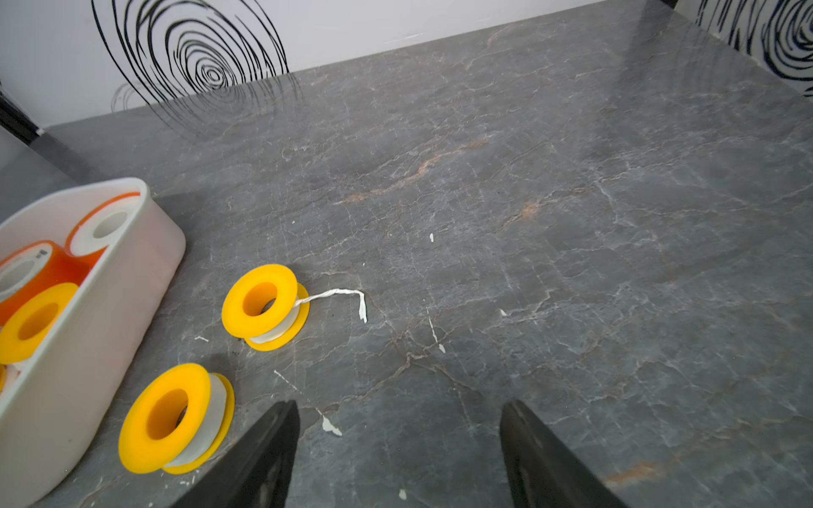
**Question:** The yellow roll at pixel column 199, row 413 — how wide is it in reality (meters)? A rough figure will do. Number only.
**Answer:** 0.06

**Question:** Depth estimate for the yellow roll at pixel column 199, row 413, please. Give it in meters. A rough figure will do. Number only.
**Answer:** 0.17

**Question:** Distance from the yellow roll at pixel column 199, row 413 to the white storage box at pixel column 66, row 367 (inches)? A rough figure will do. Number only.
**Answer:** 4

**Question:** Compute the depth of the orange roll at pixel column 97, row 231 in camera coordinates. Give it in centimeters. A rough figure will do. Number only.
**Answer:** 26

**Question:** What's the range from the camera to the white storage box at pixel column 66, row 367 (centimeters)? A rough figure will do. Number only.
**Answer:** 18

